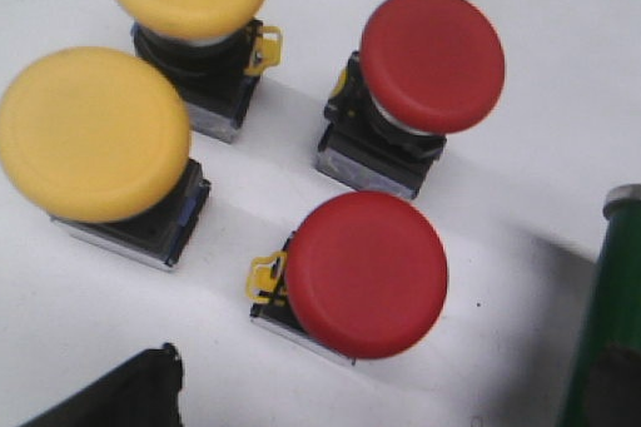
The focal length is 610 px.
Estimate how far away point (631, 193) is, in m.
0.175
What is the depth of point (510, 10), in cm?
25.5
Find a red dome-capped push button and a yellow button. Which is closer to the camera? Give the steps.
Red dome-capped push button: pixel (432, 54), depth ≈ 15.5 cm
Yellow button: pixel (93, 135), depth ≈ 13.0 cm
Compare the depths: 13.0 < 15.5
Closer: yellow button
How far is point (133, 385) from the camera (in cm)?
9.1
